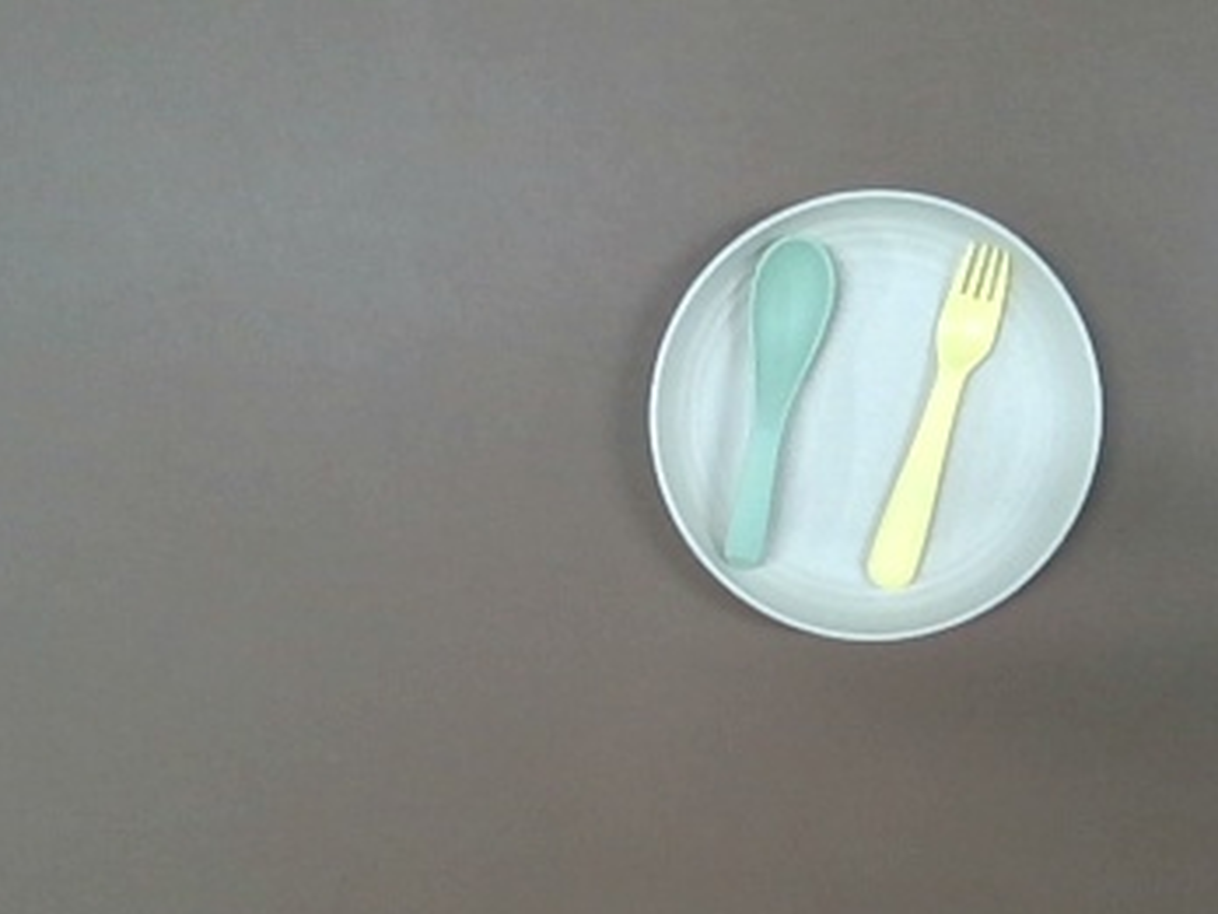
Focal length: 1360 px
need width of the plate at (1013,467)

20.5 centimeters

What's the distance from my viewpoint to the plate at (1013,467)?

62.1 centimeters

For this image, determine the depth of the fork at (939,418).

61.6 centimeters

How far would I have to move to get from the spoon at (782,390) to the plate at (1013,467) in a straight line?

11.2 centimeters

